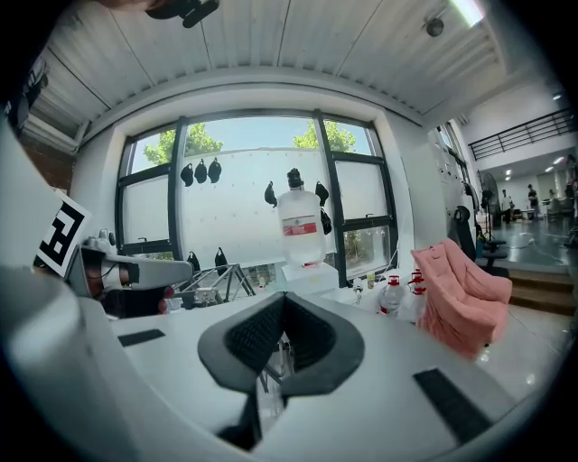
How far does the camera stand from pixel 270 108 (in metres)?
1.363

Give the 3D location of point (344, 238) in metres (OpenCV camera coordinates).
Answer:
(0.668, 0.137, 1.507)

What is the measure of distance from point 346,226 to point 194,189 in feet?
5.492

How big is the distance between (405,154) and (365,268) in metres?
1.511

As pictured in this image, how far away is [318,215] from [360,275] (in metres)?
1.189

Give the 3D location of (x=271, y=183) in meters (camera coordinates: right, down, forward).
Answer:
(-0.160, -0.447, 1.365)

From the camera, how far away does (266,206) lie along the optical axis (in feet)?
4.500

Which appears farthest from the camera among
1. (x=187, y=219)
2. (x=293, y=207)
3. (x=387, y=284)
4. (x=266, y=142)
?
(x=266, y=142)

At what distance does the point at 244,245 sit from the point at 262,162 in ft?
2.939

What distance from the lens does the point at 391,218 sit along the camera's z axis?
154.1 centimetres

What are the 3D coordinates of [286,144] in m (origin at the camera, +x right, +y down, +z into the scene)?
(-0.002, -0.941, 1.425)

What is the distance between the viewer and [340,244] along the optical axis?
4.585ft

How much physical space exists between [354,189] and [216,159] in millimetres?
1597

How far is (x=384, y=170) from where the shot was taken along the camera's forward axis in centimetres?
154.2

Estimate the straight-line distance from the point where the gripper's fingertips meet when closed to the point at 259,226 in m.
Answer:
1.280

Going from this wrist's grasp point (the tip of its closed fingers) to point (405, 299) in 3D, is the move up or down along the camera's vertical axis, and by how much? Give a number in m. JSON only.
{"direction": "down", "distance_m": 0.564}

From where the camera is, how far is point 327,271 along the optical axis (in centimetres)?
72.5

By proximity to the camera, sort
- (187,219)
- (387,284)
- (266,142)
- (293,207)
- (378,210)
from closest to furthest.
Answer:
(293,207)
(387,284)
(187,219)
(266,142)
(378,210)

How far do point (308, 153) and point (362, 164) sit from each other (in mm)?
722

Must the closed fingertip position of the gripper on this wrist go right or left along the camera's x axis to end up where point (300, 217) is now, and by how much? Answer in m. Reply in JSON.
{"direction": "right", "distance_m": 0.080}

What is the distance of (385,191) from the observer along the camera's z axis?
156.4cm

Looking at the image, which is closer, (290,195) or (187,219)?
(290,195)

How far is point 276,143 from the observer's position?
1407 millimetres

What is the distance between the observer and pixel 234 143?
133.4 cm

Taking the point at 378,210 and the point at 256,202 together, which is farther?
the point at 378,210

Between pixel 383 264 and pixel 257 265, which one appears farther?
pixel 383 264

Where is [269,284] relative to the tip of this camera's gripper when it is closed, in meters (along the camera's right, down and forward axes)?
(-0.179, 0.570, 1.288)
